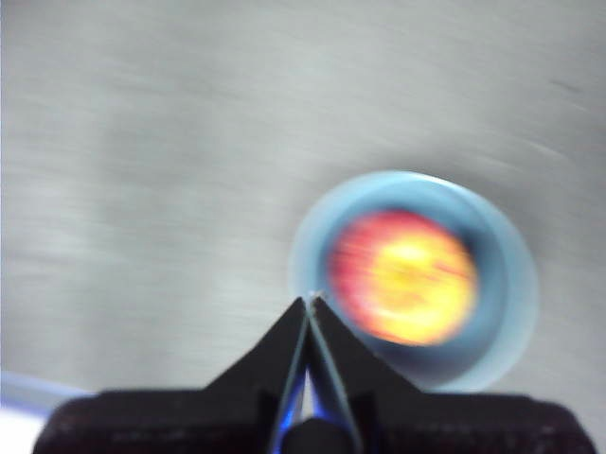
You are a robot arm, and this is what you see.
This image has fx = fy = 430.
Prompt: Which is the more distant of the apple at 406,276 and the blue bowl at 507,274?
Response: The blue bowl

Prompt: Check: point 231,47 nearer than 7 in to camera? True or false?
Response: False

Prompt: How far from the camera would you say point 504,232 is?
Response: 11.0 in

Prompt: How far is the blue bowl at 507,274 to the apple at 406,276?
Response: 3.4 in

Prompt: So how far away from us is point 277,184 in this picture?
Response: 13.1 in

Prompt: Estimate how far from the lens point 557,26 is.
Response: 11.4 in

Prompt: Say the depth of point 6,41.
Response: 17.6 in

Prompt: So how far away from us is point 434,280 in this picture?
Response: 8.9 in

